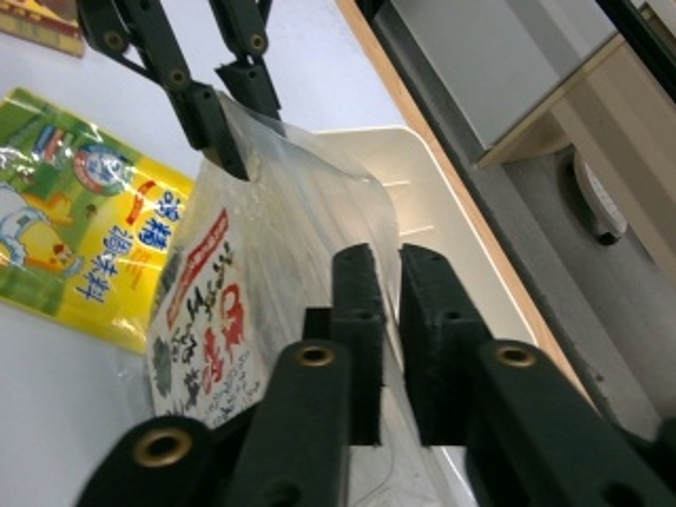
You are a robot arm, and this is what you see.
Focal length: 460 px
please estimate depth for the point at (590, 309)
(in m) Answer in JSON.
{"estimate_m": 1.6}
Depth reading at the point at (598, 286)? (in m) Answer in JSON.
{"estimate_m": 1.6}
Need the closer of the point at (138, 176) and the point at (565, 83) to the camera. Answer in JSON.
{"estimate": "point at (138, 176)"}
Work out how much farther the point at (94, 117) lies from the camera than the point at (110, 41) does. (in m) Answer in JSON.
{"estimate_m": 0.2}
